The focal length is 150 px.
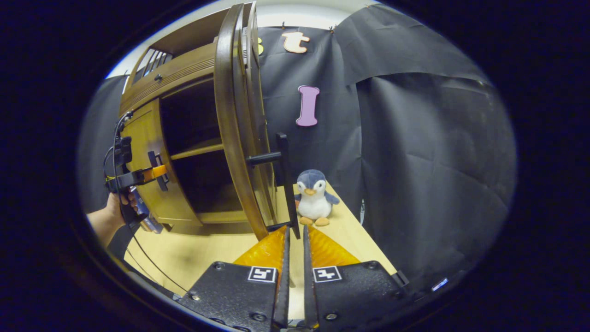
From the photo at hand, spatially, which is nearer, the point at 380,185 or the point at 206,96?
the point at 206,96

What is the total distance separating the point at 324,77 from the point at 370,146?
61.8 cm

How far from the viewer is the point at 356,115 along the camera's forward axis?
2.991ft

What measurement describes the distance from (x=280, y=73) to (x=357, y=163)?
3.024 ft

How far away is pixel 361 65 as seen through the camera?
0.55m

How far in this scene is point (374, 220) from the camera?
2.881 feet

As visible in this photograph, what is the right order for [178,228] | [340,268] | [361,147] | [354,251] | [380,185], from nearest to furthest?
[340,268] < [354,251] < [178,228] < [380,185] < [361,147]

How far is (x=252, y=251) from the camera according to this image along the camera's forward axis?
0.09 m

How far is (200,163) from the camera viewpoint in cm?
65.7

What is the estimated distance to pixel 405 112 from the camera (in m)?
0.44

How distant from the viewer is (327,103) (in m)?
0.90

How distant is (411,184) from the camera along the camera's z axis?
1.600 feet

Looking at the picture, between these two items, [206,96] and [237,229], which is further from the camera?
[237,229]

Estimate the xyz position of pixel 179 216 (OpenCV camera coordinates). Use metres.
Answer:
(-0.445, 0.202, 0.409)

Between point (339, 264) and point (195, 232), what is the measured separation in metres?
0.70

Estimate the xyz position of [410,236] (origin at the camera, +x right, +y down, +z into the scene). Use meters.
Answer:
(0.543, 0.361, 0.472)

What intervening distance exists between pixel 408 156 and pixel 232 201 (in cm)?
77.8

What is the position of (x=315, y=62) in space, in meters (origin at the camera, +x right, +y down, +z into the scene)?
(0.134, -0.847, 0.769)

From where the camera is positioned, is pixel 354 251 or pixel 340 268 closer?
pixel 340 268

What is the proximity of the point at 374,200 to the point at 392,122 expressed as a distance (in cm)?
60.5

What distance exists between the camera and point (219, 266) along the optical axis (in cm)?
5.7

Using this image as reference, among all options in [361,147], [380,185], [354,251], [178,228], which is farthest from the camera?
[361,147]

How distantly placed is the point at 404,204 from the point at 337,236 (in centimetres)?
38.4
